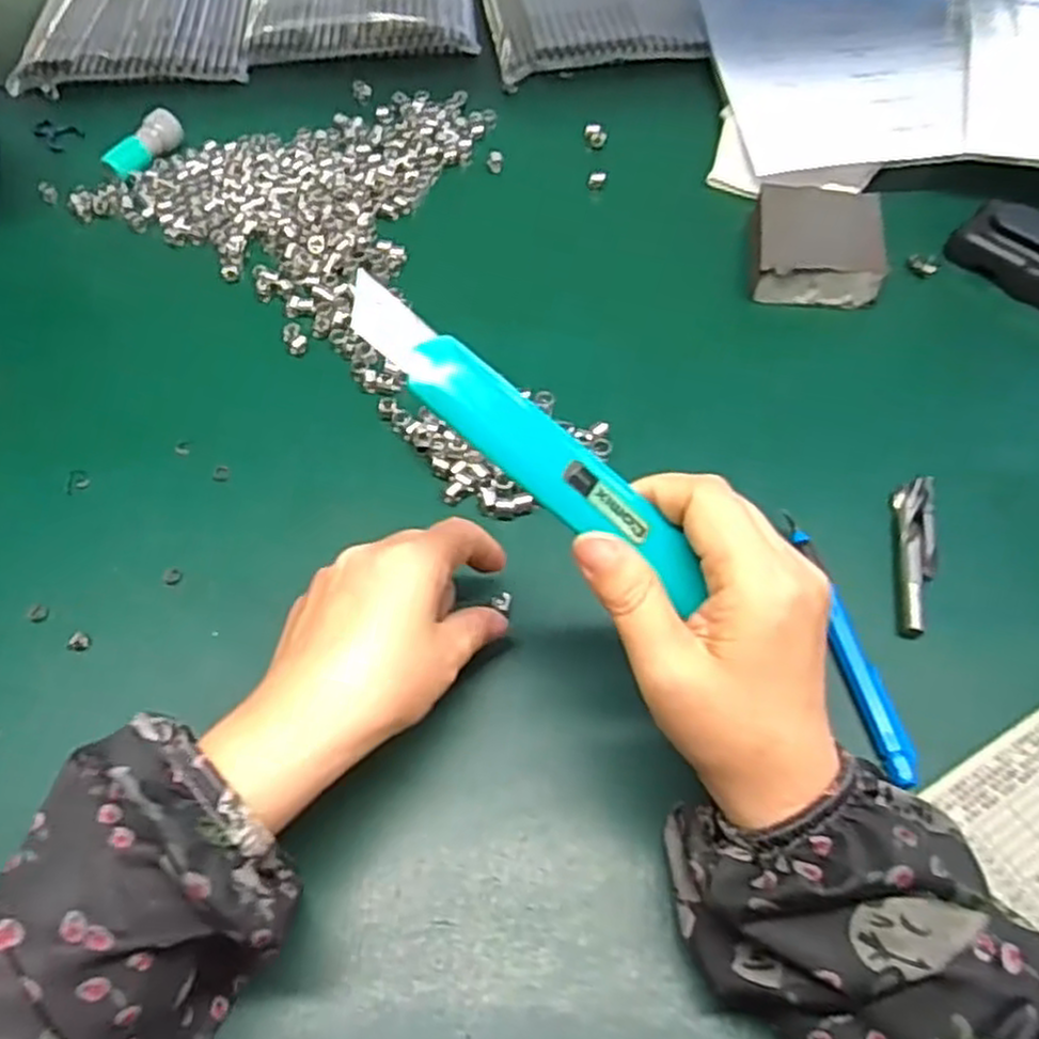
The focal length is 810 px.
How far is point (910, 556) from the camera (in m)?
0.367
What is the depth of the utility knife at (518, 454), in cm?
26.1
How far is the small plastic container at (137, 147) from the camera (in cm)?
56.3
